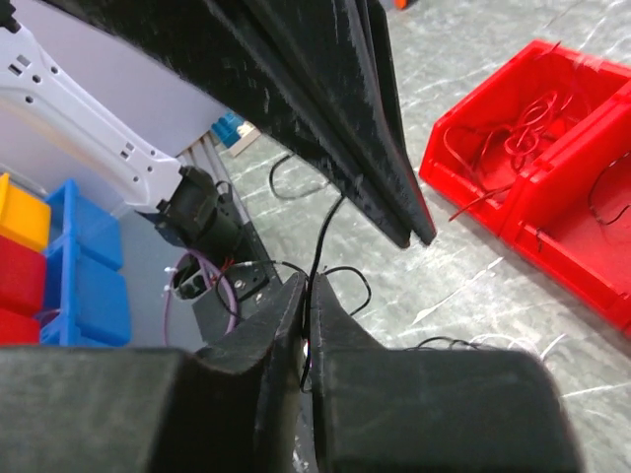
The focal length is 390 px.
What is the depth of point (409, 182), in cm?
10.4
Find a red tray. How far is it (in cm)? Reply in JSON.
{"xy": [550, 69], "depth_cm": 39.6}
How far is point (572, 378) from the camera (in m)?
0.310
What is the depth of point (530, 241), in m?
0.339
